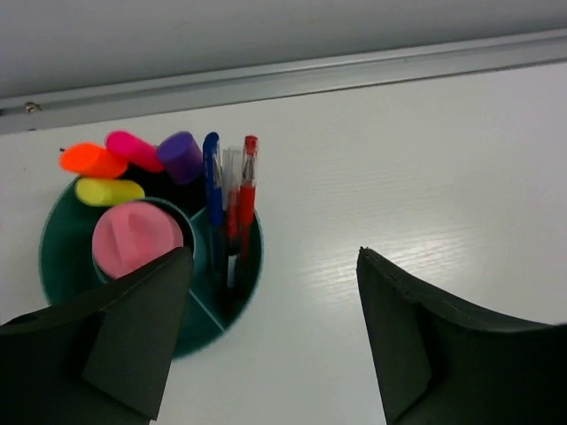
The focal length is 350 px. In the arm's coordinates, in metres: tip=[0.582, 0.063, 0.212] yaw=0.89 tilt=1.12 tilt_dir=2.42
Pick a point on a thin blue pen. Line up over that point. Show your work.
Thin blue pen: pixel (211, 146)
Spot straight below the gripper: (263, 281)
Error right in the picture ≈ -0.035 m
Error up in the picture ≈ 0.072 m
Picture right, in the arm's axes = (cos(yaw), sin(yaw)) = (cos(0.89), sin(0.89)) = (0.629, 0.777)
Picture up, in the arm's axes = (-sin(yaw), cos(yaw)) = (-0.777, 0.629)
Move = error right * picture right + error up * picture up = -0.035 * (0.629, 0.777) + 0.072 * (-0.777, 0.629) = (-0.078, 0.018) m
Target = tip + move = (0.582, 0.063) + (-0.078, 0.018) = (0.504, 0.081) m
Distance to move = sqrt((-0.078)^2 + 0.018^2) = 0.080 m
Lined up before moving (within 0.02 m)? 0.080 >= 0.02, so no
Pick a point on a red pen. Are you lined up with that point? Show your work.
Red pen: pixel (251, 142)
Spot straight below the gripper: (263, 281)
Error right in the picture ≈ -0.010 m
Error up in the picture ≈ 0.076 m
Picture right, in the arm's axes = (cos(yaw), sin(yaw)) = (cos(0.89), sin(0.89)) = (0.629, 0.777)
Picture up, in the arm's axes = (-sin(yaw), cos(yaw)) = (-0.777, 0.629)
Move = error right * picture right + error up * picture up = -0.010 * (0.629, 0.777) + 0.076 * (-0.777, 0.629) = (-0.065, 0.040) m
Target = tip + move = (0.582, 0.063) + (-0.065, 0.040) = (0.517, 0.103) m
Distance to move = sqrt((-0.065)^2 + 0.040^2) = 0.076 m
Lined up (within 0.02 m)? 0.076 >= 0.02, so no
